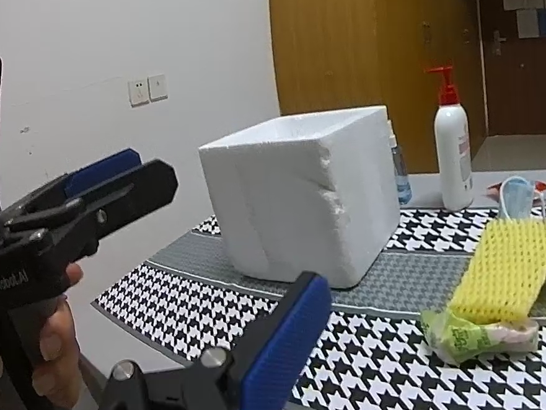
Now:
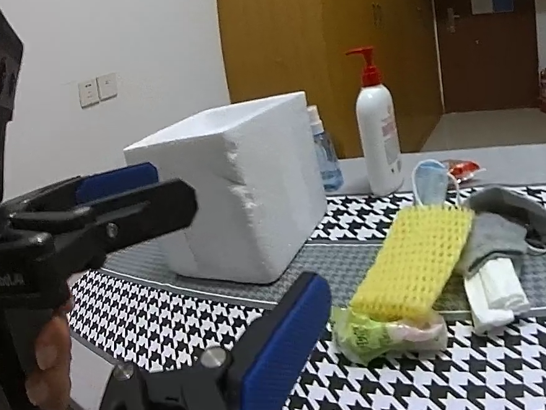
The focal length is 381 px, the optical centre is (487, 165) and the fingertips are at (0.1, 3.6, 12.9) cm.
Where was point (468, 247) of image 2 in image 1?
out of view
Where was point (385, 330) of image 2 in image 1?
[484, 332]
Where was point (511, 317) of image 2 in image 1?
out of view
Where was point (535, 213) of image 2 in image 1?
out of view
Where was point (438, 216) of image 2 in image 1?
[528, 229]
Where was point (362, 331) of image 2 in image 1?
[462, 333]
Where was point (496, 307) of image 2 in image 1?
out of view
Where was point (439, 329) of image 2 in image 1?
[533, 331]
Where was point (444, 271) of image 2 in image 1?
[539, 278]
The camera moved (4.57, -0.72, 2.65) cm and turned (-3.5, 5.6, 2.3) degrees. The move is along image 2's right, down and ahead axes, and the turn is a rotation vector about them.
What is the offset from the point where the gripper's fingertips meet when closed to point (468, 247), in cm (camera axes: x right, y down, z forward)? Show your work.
In image 1: out of view, so can't triangulate
Estimated depth ≈ 32.5 cm
Right of the camera = (x − centre x) × depth ÷ focal length = (468 − 487) × 32.5 ÷ 381 = -1.6 cm
Down from the camera = (y − centre y) × depth ÷ focal length = (247 − 165) × 32.5 ÷ 381 = 7.0 cm
From the fingertips = (right, down, depth) − fingertips = (-1.6, 7.0, 32.5) − (0.1, 3.6, 12.9) = (-1.7, 3.4, 19.6) cm
Would the fingertips close on that exact spot? no
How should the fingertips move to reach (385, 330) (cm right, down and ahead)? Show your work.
In image 1: (484, 332)
Lens distortion: too large to triangulate
Estimated depth ≈ 23.3 cm
Right of the camera ≈ -6.9 cm
Down from the camera ≈ 11.1 cm
From the fingertips = (right, down, depth) − fingertips = (-6.9, 11.1, 23.3) − (0.1, 3.6, 12.9) = (-7.0, 7.5, 10.4) cm
Would the fingertips close on that exact spot? no
